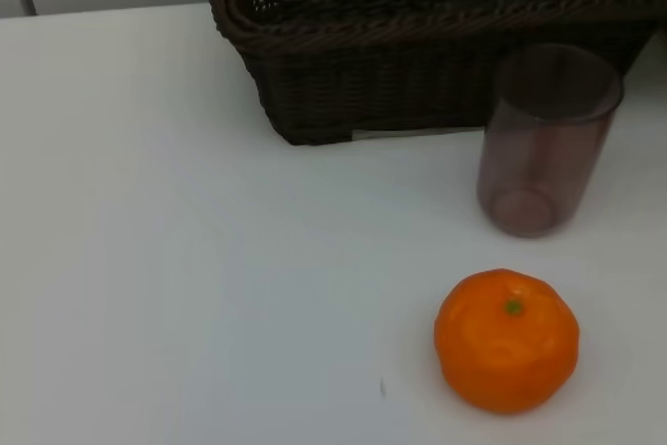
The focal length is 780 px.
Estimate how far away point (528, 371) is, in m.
0.388
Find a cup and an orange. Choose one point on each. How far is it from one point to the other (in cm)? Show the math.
Cup: pixel (546, 139), depth ~ 42.9 cm
Orange: pixel (507, 340), depth ~ 39.2 cm
Gap across the image ~ 11.2 cm
Depth gap = 42.9 - 39.2 = 3.7 cm
Total distance = sqrt(gap across the image**2 + depth gap**2) = sqrt(11.2**2 + 3.7**2) = 11.8 cm
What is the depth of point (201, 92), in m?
0.584
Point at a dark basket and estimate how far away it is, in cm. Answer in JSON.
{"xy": [430, 82], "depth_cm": 51.4}
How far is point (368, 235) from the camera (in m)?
0.501
